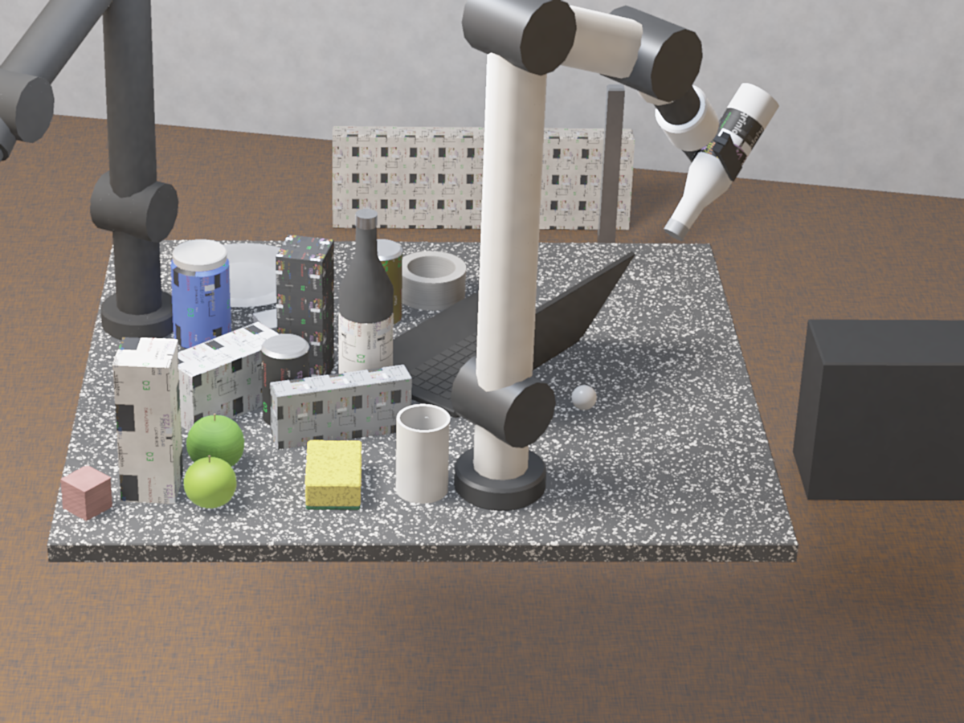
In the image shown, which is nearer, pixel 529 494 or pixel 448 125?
pixel 529 494

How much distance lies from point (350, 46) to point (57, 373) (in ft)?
4.61

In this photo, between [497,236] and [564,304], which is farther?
[564,304]

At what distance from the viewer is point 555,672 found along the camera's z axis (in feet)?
13.10

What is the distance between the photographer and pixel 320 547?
291.7cm

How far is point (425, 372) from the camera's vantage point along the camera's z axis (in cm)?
328.4

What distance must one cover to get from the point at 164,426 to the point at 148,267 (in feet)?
1.54

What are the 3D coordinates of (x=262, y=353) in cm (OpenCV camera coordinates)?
(-30.4, -1.1, 311.3)

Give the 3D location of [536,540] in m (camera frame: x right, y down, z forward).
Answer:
(0.071, 0.233, 2.936)

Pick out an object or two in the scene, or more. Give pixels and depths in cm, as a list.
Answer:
- bottle (708, 165): 307.0 cm
- box (308, 297): 318.3 cm

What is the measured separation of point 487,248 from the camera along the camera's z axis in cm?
284.3

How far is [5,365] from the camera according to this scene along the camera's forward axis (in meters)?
4.88

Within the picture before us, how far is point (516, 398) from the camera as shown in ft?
9.55

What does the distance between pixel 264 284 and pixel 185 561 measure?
0.71 metres

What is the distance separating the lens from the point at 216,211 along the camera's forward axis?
556.3cm

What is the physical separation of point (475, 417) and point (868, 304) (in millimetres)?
2465

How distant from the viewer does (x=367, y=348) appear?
10.297 feet

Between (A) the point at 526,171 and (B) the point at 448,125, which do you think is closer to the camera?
(A) the point at 526,171
